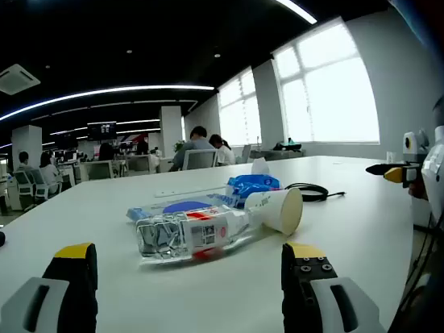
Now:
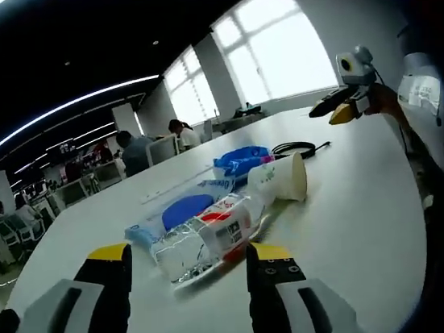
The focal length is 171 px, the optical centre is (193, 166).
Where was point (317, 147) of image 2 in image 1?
[329, 194]
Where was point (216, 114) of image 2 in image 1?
[258, 141]
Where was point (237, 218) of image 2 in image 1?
[214, 224]
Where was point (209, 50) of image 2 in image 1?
[266, 76]
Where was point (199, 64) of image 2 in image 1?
[254, 88]
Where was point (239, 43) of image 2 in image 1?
[296, 77]
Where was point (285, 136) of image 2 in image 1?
[311, 179]
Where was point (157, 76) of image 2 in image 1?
[212, 88]
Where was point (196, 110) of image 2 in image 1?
[240, 132]
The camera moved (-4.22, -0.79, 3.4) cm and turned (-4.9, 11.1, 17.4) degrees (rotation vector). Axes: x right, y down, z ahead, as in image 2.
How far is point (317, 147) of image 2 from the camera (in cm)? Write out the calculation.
Same point in image 1: (329, 194)
Lens distortion: too large to triangulate
Depth by eye ≈ 37.5 cm
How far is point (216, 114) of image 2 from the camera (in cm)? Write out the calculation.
Same point in image 1: (258, 141)
Lens distortion: small
Without the rotation = (258, 141) rotated by (4.9, -11.1, -17.4) degrees = (212, 115)
Disparity in x = 212 − 216 = -4 px, too small to triangulate
Depth by eye ≈ 341.0 cm
